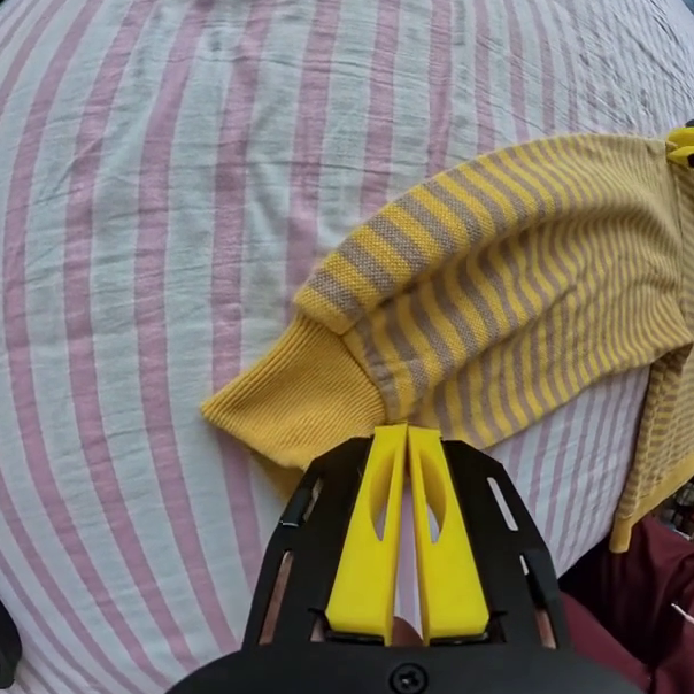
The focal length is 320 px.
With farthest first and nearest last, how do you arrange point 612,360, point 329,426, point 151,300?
1. point 612,360
2. point 329,426
3. point 151,300

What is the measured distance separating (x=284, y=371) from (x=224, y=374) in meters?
0.026

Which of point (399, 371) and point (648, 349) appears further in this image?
point (648, 349)

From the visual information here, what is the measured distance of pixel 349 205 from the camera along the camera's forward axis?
0.470 feet

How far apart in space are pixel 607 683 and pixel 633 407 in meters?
0.356

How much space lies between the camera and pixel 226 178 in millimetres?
126

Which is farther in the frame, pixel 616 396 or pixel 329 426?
pixel 616 396

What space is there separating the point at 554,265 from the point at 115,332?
0.233 m

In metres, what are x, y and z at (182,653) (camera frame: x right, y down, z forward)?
(-0.119, 0.183, 0.131)

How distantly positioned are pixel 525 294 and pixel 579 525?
27.5 cm

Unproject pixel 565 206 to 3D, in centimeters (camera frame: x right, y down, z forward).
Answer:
(11.9, -8.9, 15.4)

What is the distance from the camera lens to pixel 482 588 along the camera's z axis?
0.052 m

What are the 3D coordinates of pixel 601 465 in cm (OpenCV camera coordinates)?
(26.2, 11.0, 24.9)

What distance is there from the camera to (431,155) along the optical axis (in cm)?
15.1

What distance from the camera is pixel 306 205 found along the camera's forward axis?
0.453 feet

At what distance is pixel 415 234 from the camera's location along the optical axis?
0.134 meters

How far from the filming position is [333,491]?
0.282 feet

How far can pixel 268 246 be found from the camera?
13.6 cm

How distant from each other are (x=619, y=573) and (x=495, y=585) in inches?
18.49

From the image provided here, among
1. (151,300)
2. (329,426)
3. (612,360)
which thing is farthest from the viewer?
(612,360)

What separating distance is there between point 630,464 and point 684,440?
20.7 centimetres

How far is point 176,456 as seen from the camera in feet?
0.431

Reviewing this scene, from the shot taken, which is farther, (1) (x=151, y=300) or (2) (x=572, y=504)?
(2) (x=572, y=504)
